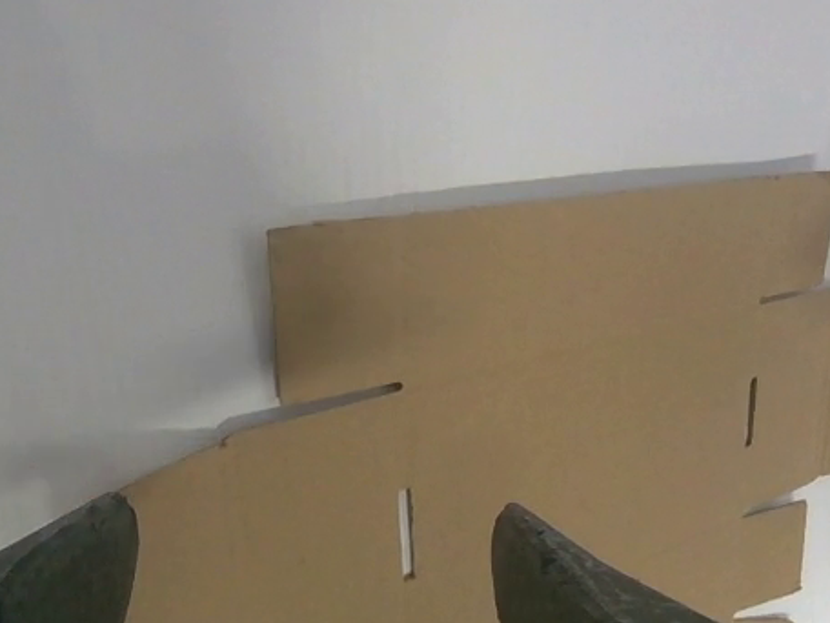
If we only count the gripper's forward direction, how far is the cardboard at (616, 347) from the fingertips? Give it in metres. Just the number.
0.109
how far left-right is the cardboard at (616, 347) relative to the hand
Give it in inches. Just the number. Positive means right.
+3.9
